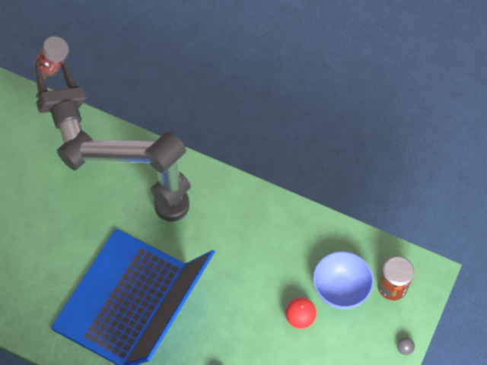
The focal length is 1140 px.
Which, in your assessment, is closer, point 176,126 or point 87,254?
point 87,254

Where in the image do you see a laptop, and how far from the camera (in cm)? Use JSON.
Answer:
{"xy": [128, 299], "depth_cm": 273.2}

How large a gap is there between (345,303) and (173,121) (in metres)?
1.24

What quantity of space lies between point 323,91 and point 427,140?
0.39 metres

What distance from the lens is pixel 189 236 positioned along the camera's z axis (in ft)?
9.27

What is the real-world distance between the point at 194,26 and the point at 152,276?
1.42 m

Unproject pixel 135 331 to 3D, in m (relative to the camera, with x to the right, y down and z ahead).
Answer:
(-0.255, 0.353, 2.696)

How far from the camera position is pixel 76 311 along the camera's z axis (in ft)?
8.91

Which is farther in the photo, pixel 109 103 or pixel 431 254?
pixel 109 103

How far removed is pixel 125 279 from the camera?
275.5 centimetres

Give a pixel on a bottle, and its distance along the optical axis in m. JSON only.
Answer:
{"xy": [52, 56], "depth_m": 2.698}

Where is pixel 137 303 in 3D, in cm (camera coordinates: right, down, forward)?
(-25.5, 29.1, 272.8)

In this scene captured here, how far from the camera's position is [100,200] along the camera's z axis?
2865 mm

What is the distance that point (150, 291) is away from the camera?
2743 mm

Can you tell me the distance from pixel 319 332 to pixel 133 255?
49.1cm

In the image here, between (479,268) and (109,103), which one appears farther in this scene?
(109,103)

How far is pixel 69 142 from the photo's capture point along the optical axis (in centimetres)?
268.0

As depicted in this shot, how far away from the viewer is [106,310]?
8.916ft

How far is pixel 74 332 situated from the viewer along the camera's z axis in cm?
269.1
